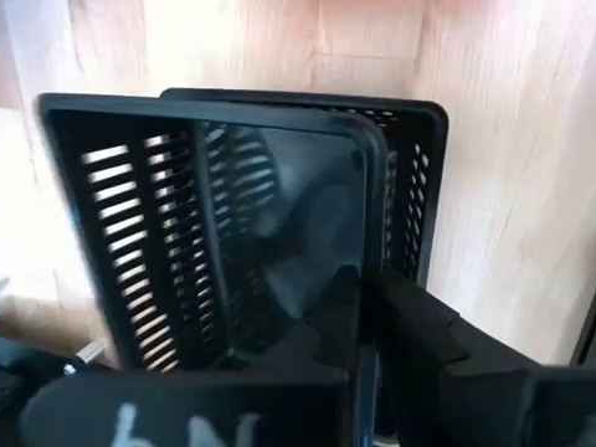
how far away is the surface at (412, 353) from the camera in this shot
In inches, please.
Answer:
2.7 inches
delta depth the surface at (433, 282) vs the surface at (514, 184)? In inches, please.
Answer:
1.1 inches
Which is nearer to us in this shot, the surface at (564, 189) or the surface at (15, 60)?
Answer:
The surface at (564, 189)
